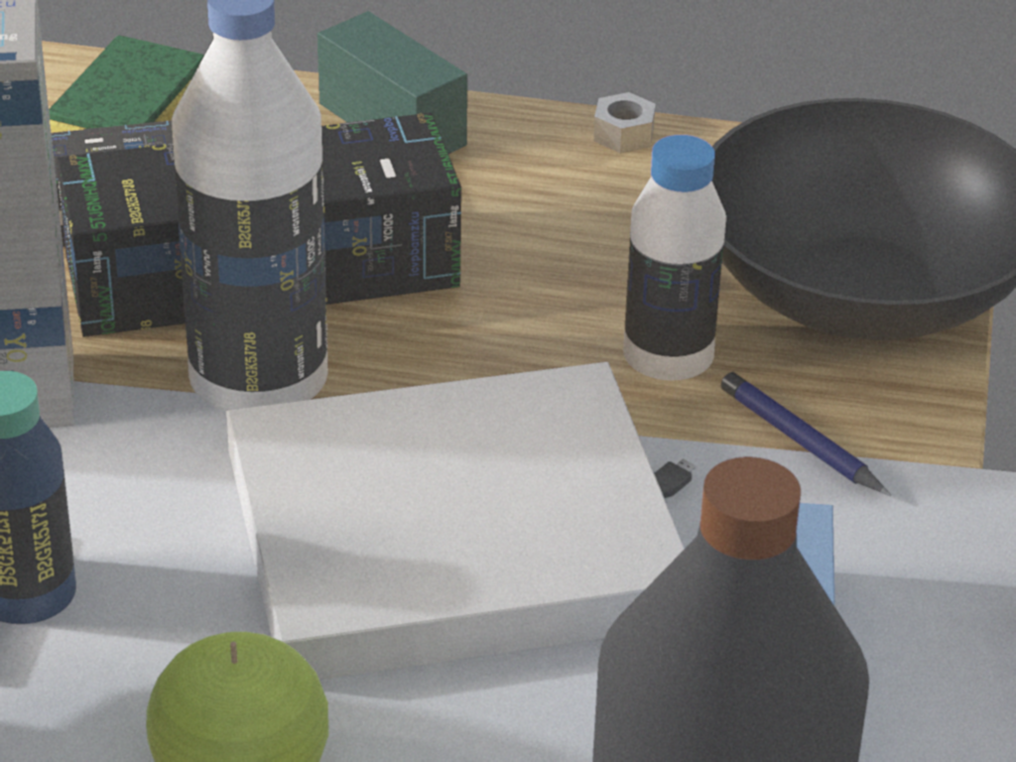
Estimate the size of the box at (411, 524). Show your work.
Real size ≈ 19.0 cm
Endpoints: (251, 548), (658, 488)
Size in pixels = √((658 - 251)² + (548 - 488)²) = 411 px
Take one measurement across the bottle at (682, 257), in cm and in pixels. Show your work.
Real size ≈ 4.5 cm
Endpoints: (629, 254), (721, 260)
Size in pixels = √((721 - 629)² + (260 - 254)²) = 92 px
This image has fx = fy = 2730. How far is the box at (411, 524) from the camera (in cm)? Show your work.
Depth = focal length × real size / size in pixels = 2730 × 19.0 / 411 = 126.2 cm
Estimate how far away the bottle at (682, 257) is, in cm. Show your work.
Depth = focal length × real size / size in pixels = 2730 × 4.5 / 92 = 133.5 cm
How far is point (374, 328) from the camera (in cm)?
139.7
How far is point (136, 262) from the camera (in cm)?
136.5
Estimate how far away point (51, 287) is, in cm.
127.7
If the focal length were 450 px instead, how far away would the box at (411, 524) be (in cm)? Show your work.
Depth = focal length × real size / size in pixels = 450 × 19.0 / 411 = 20.8 cm
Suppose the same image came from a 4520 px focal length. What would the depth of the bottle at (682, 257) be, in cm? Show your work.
Depth = focal length × real size / size in pixels = 4520 × 4.5 / 92 = 221.1 cm
